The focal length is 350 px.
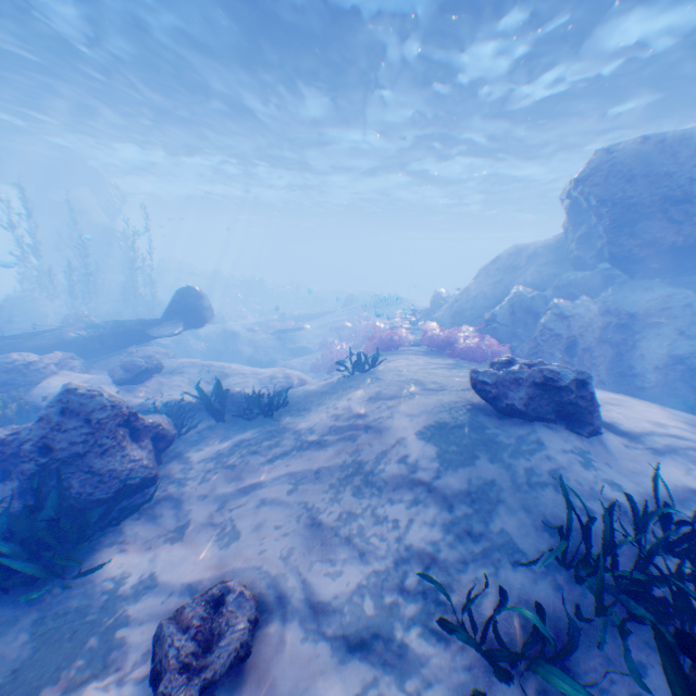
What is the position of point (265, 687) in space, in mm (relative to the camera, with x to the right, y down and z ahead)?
(-799, 3305, 3385)

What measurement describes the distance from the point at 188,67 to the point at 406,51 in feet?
30.3

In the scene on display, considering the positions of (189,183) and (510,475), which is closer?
(510,475)

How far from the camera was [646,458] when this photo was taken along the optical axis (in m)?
5.36

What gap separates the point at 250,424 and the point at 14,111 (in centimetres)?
2600

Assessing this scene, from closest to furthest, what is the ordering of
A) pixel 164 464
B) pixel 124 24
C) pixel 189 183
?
1. pixel 164 464
2. pixel 124 24
3. pixel 189 183

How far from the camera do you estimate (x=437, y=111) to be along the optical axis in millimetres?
17453

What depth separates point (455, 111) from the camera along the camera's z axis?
17359 millimetres

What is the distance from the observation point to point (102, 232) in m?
28.9

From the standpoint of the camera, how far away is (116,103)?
1861 centimetres

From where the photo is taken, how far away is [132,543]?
17.5 feet

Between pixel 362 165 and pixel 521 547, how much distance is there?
27.6m

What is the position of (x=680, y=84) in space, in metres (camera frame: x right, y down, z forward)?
(13.46, -10.68, 14.09)

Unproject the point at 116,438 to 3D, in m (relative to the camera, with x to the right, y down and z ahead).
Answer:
(-4.05, 1.59, 6.10)

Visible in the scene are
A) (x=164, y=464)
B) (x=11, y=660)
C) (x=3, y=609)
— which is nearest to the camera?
(x=11, y=660)

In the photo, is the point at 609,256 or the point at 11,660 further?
the point at 609,256

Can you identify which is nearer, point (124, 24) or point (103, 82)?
point (124, 24)

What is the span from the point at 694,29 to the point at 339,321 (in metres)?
21.6

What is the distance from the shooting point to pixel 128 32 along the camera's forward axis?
12836 millimetres

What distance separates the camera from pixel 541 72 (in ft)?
45.4

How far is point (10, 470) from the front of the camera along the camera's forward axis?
6.32 meters

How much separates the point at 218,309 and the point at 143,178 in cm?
1482

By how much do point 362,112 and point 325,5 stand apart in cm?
722
